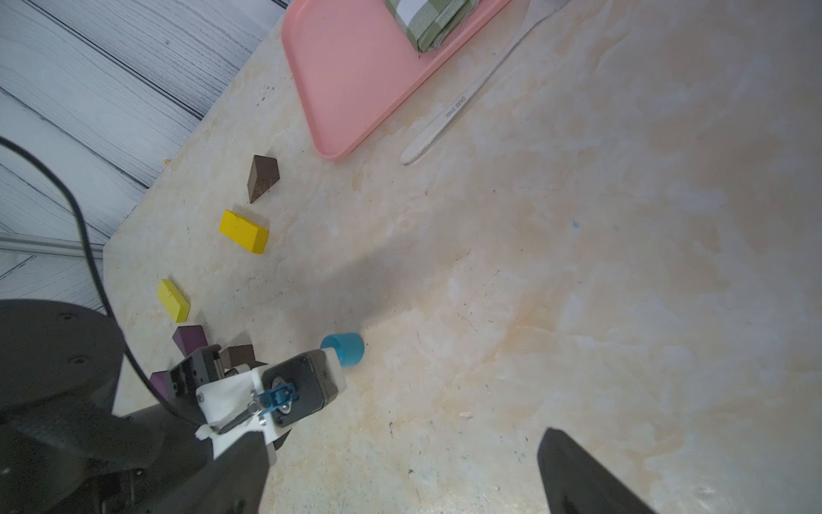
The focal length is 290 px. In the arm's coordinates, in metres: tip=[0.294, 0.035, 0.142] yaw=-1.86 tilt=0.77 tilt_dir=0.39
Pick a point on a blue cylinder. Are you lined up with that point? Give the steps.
Blue cylinder: pixel (349, 347)
Going straight down, the gripper lands at: (503, 368)
Error right in the image ≈ -0.127 m
Error up in the image ≈ 0.007 m
Image right, in the arm's axes = (cos(yaw), sin(yaw)) = (cos(-1.86), sin(-1.86)) = (-0.285, -0.958)
Image up, in the arm's axes = (-sin(yaw), cos(yaw)) = (0.958, -0.285)
Move = error right × image right + error up × image up = -0.127 × (-0.285, -0.958) + 0.007 × (0.958, -0.285) = (0.043, 0.120) m
Goal = tip + move = (0.294, 0.035) + (0.043, 0.120) = (0.337, 0.155) m
Length of the move = √(0.043² + 0.120²) = 0.127 m
Lined up (within 0.02 m)? 0.127 ≥ 0.02, so no
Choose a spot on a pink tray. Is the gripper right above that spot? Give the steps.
Pink tray: pixel (358, 68)
Going straight down, the gripper lands at: (503, 368)
Error right in the image ≈ -0.135 m
Error up in the image ≈ 0.269 m
Image right, in the arm's axes = (cos(yaw), sin(yaw)) = (cos(-1.86), sin(-1.86)) = (-0.285, -0.958)
Image up, in the arm's axes = (-sin(yaw), cos(yaw)) = (0.958, -0.285)
Move = error right × image right + error up × image up = -0.135 × (-0.285, -0.958) + 0.269 × (0.958, -0.285) = (0.296, 0.053) m
Goal = tip + move = (0.294, 0.035) + (0.296, 0.053) = (0.590, 0.088) m
Length of the move = √(0.296² + 0.053²) = 0.301 m
Lined up (within 0.02 m)? 0.301 ≥ 0.02, so no
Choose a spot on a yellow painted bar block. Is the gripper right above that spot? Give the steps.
Yellow painted bar block: pixel (246, 232)
Going straight down, the gripper lands at: (503, 368)
Error right in the image ≈ -0.306 m
Error up in the image ≈ 0.126 m
Image right, in the arm's axes = (cos(yaw), sin(yaw)) = (cos(-1.86), sin(-1.86)) = (-0.285, -0.958)
Image up, in the arm's axes = (-sin(yaw), cos(yaw)) = (0.958, -0.285)
Move = error right × image right + error up × image up = -0.306 × (-0.285, -0.958) + 0.126 × (0.958, -0.285) = (0.208, 0.257) m
Goal = tip + move = (0.294, 0.035) + (0.208, 0.257) = (0.502, 0.292) m
Length of the move = √(0.208² + 0.257²) = 0.331 m
Lined up (within 0.02 m)? 0.331 ≥ 0.02, so no
